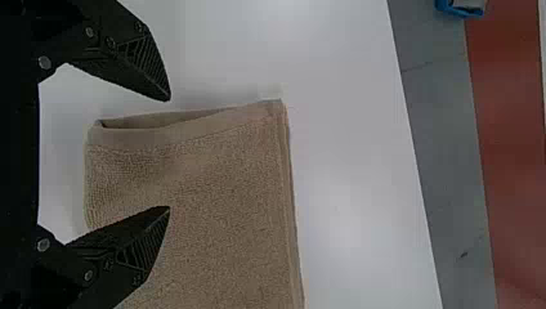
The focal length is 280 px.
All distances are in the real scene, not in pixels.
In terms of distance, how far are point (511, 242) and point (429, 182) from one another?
112.2 centimetres

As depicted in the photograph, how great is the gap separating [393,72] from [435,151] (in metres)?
1.49

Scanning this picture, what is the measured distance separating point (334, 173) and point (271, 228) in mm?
91

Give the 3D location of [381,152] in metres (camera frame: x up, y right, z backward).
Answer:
(0.001, 0.129, -0.330)

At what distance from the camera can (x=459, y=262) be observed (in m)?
1.77

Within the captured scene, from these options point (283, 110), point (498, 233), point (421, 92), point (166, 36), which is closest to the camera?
point (166, 36)

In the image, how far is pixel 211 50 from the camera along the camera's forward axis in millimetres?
241

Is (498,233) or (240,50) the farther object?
(498,233)

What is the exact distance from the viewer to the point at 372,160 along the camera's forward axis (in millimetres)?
326

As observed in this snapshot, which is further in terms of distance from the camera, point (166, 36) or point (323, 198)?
point (323, 198)

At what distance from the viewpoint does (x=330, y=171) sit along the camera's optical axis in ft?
0.99

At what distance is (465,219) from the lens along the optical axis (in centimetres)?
176.4

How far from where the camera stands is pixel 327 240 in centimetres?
30.8

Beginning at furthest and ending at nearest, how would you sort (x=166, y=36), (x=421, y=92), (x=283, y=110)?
(x=421, y=92) → (x=283, y=110) → (x=166, y=36)

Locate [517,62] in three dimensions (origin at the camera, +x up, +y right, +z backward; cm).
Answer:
(62.2, 166.6, -188.7)

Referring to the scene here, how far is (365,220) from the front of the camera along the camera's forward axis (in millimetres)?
328

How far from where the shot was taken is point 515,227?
6.770ft

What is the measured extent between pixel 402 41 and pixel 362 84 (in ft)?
4.35

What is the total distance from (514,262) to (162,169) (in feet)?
9.18

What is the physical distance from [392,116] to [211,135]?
0.22m

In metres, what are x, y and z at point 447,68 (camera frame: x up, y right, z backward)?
(0.483, 0.996, -1.580)

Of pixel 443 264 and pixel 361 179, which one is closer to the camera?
pixel 361 179

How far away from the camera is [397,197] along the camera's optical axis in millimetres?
347
